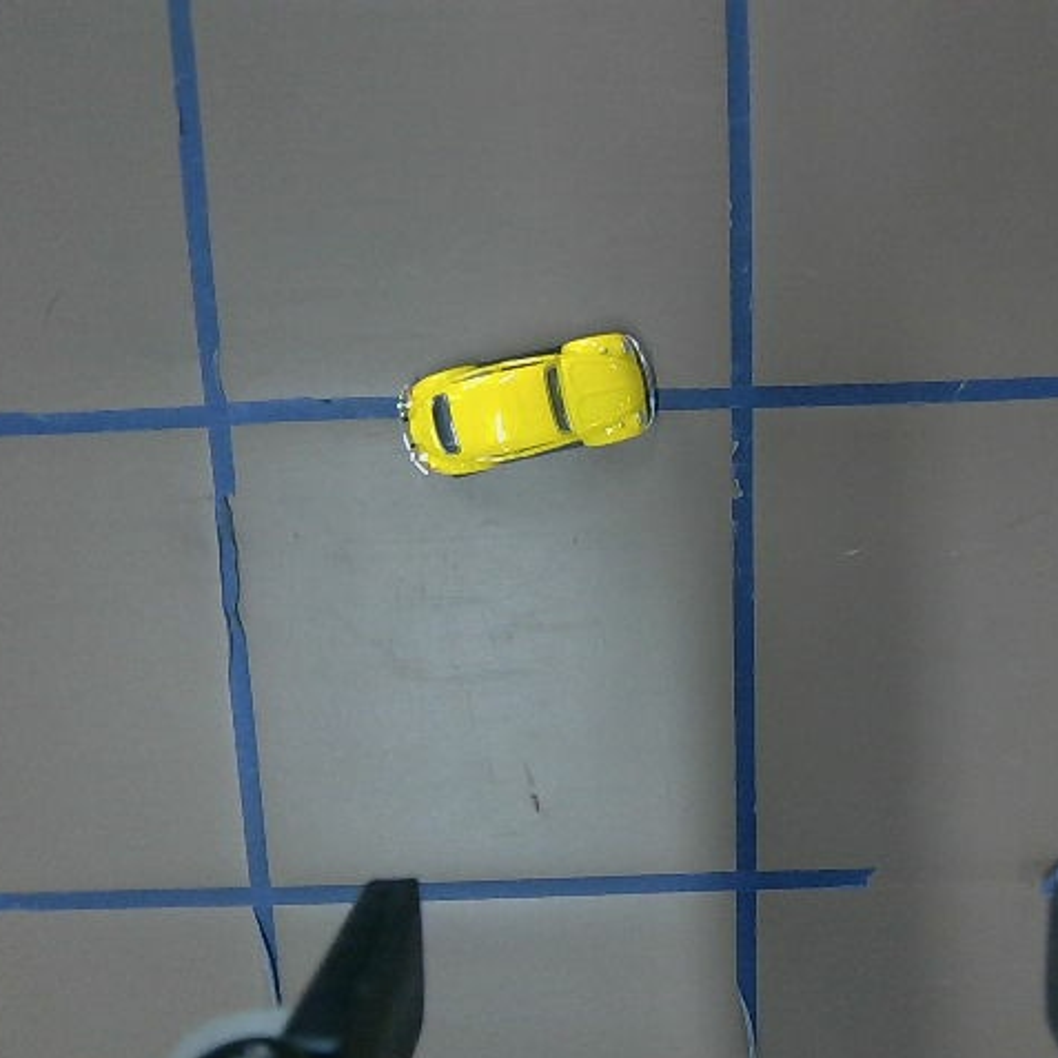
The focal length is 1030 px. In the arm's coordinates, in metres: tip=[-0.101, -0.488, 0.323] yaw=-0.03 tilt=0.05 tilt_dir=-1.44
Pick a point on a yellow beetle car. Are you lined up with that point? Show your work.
Yellow beetle car: pixel (475, 420)
Going straight down, the gripper lands at: (667, 547)
Offset right in the image ≈ -0.085 m
Offset up in the image ≈ 0.062 m
Image right, in the arm's axes = (cos(yaw), sin(yaw)) = (cos(-0.03), sin(-0.03)) = (1.000, -0.030)
Image up, in the arm's axes = (-sin(yaw), cos(yaw)) = (0.030, 1.000)
Move = offset right × image right + offset up × image up = -0.085 × (1.000, -0.030) + 0.062 × (0.030, 1.000) = (-0.083, 0.065) m
Target = tip + move = (-0.101, -0.488) + (-0.083, 0.065) = (-0.184, -0.423) m
Length of the move = √((-0.083)² + 0.065²) = 0.105 m
Lined up (within 0.02 m)? 0.105 ≥ 0.02, so no
